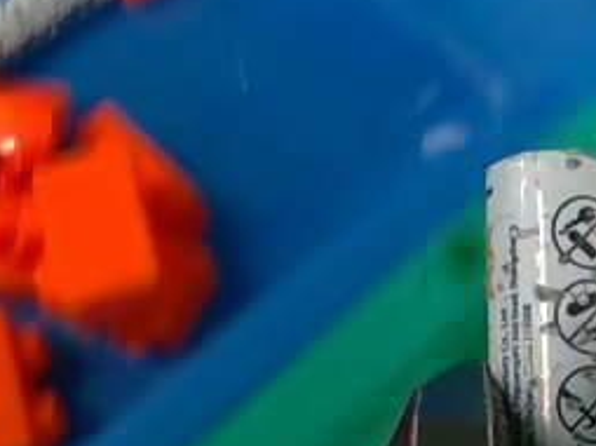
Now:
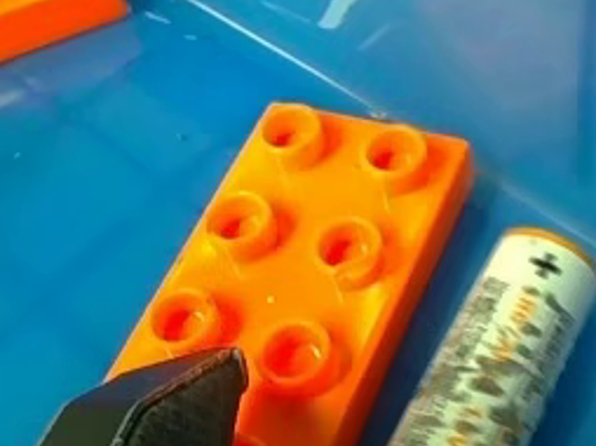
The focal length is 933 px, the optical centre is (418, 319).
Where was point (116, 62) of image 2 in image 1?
out of view
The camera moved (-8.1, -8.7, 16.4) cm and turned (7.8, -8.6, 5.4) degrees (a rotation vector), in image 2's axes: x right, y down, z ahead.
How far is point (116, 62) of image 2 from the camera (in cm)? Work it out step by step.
Match in image 1: out of view, so can't triangulate
Depth by eye ≈ 16.0 cm
